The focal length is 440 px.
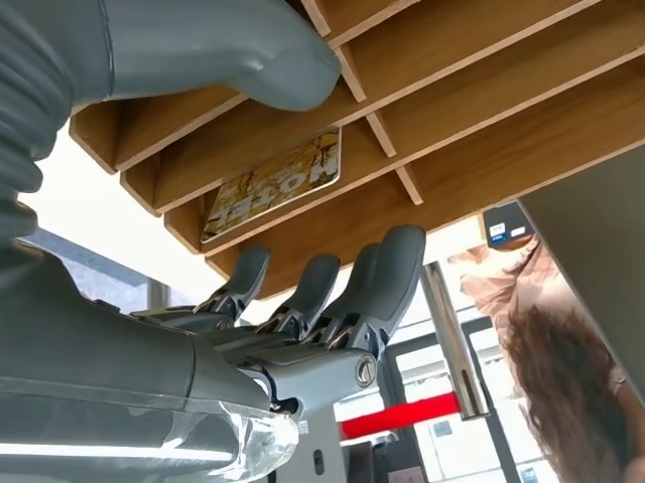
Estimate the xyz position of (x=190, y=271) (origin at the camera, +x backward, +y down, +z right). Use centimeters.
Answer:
(-45.2, 3.1, -13.6)

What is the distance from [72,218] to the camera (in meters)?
0.342

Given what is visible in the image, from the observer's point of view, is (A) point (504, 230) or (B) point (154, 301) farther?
(B) point (154, 301)

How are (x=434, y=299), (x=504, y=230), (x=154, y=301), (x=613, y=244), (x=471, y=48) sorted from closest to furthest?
(x=471, y=48), (x=613, y=244), (x=504, y=230), (x=434, y=299), (x=154, y=301)

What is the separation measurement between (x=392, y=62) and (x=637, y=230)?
0.409 ft

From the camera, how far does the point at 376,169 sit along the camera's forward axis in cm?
16.9

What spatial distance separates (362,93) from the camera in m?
0.150

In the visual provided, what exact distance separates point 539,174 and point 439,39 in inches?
2.58

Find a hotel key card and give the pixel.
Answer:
(273, 184)

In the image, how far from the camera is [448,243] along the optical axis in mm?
510

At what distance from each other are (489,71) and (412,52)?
3.6cm

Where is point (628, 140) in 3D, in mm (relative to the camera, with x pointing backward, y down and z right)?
(-157, -37, 113)

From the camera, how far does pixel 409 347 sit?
10.078ft

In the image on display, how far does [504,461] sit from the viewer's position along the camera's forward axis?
2.758m

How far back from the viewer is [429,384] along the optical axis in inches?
117.41

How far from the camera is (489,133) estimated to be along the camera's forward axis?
0.185 m

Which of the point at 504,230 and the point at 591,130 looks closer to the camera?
the point at 591,130

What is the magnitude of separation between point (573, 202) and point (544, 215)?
0.046ft
